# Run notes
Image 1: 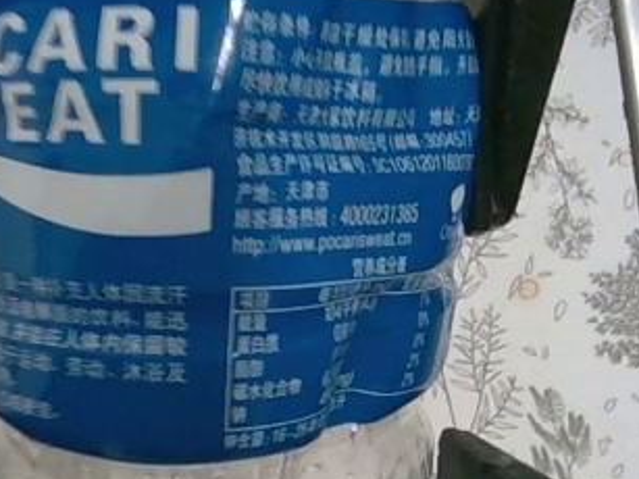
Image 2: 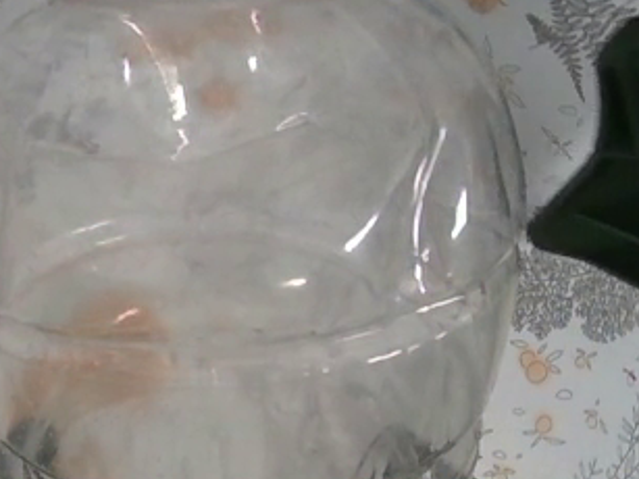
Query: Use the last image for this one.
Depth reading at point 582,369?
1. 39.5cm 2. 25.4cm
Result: 1. 39.5cm
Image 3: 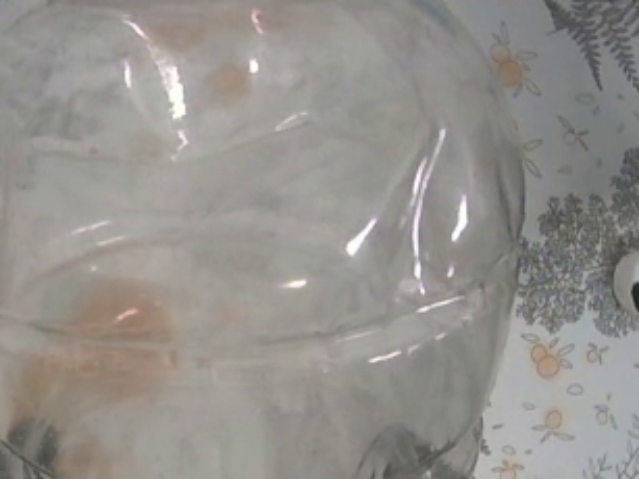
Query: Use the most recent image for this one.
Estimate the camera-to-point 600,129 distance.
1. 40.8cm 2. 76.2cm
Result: 1. 40.8cm
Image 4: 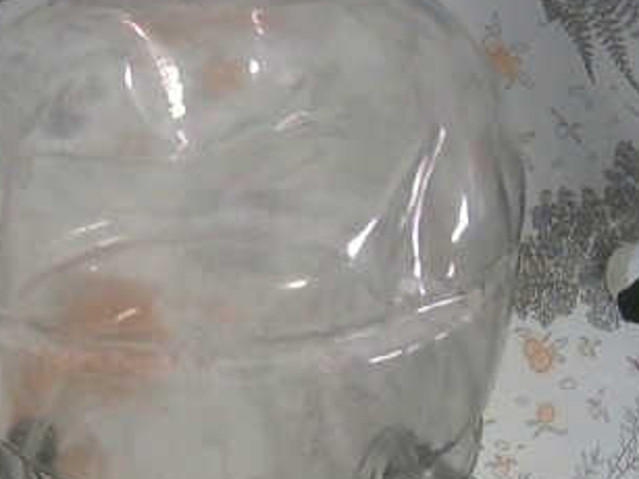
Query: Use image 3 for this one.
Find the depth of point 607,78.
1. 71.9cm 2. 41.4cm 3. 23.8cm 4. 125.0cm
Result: 2. 41.4cm
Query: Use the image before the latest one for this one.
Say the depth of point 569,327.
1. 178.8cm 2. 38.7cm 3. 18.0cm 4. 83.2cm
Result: 2. 38.7cm
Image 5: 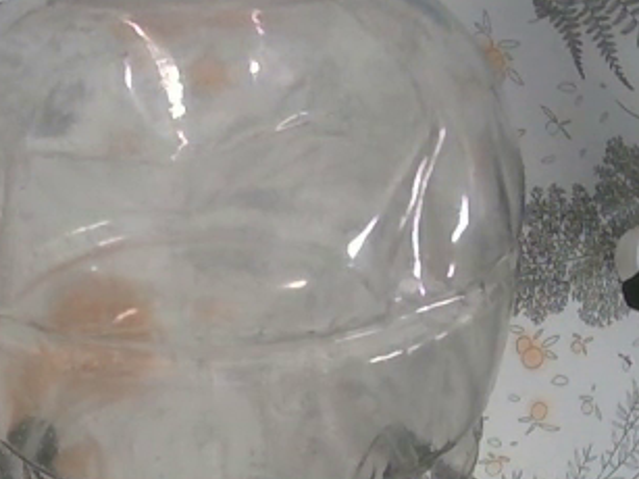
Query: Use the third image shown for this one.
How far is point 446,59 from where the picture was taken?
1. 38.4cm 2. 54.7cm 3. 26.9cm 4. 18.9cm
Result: 1. 38.4cm
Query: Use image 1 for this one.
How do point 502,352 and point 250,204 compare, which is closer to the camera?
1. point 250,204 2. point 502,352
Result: 1. point 250,204
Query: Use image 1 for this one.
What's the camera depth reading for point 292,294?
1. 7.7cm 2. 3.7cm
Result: 1. 7.7cm
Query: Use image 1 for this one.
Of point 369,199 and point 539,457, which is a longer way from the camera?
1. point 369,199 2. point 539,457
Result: 2. point 539,457
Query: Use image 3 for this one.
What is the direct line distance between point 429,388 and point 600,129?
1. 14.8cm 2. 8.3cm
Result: 1. 14.8cm
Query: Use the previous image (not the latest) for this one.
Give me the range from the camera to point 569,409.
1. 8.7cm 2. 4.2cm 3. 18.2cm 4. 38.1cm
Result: 4. 38.1cm
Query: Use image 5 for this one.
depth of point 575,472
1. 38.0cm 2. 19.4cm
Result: 1. 38.0cm
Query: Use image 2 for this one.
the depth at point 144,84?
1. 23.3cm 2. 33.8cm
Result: 2. 33.8cm
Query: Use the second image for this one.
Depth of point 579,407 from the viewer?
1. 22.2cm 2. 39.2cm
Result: 2. 39.2cm
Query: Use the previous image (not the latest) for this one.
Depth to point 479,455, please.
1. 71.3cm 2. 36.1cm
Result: 2. 36.1cm
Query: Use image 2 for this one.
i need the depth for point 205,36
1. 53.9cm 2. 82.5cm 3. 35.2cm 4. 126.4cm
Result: 3. 35.2cm
